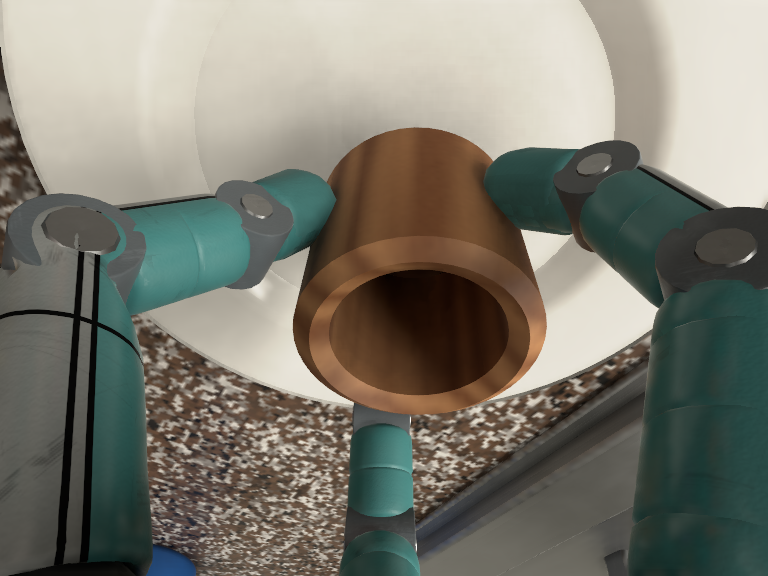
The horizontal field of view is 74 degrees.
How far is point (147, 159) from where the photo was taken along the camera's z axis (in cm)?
16.7

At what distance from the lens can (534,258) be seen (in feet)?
0.651

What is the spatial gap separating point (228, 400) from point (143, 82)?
0.563ft

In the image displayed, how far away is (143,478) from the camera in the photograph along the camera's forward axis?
5.9 cm

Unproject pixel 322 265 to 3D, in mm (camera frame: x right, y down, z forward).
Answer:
(-12, -5, 102)

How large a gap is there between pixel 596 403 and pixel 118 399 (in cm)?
24.1

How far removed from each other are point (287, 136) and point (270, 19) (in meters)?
0.035

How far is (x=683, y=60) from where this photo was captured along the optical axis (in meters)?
0.141

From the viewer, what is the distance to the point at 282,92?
0.161 m

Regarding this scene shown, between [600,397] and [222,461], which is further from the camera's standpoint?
[222,461]

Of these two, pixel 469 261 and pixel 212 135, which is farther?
pixel 212 135

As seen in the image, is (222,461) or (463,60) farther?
(222,461)

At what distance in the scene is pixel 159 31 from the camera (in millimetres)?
143

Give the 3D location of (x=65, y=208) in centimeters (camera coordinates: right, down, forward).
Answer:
(-4.6, -1.2, 7.4)

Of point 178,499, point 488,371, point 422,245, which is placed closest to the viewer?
point 422,245

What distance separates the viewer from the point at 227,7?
0.478ft

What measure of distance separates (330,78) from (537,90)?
6.4 cm

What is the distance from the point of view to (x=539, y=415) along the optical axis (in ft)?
0.885

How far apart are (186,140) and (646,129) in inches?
5.84

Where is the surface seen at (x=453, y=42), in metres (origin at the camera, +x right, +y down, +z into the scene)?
(0.021, -0.072, 0.150)

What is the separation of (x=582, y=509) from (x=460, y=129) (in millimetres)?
236

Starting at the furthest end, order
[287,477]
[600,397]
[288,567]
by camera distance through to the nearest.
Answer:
[288,567]
[287,477]
[600,397]

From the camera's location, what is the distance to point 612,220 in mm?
87
